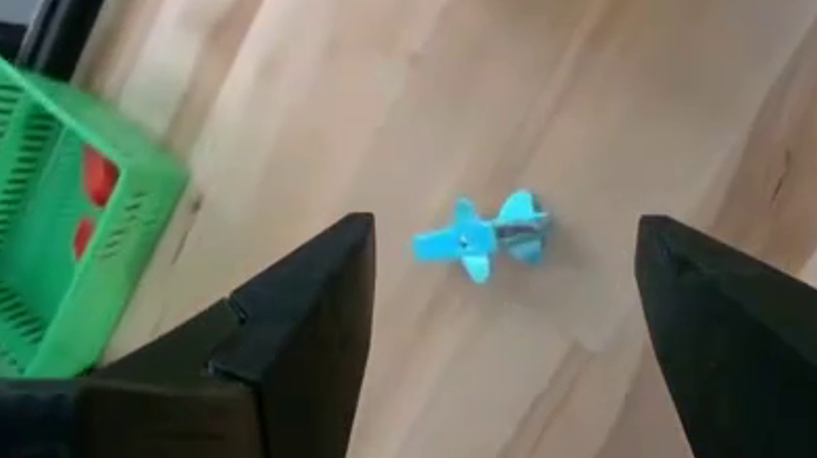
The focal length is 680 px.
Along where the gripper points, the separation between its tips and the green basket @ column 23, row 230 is 25.0 cm.
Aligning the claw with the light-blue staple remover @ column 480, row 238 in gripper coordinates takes 0.2 cm to the right and 6.5 cm down.
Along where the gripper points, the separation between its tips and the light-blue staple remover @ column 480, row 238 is 12.9 cm.
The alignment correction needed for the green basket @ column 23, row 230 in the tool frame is 25.6 cm to the left and 12.5 cm down.
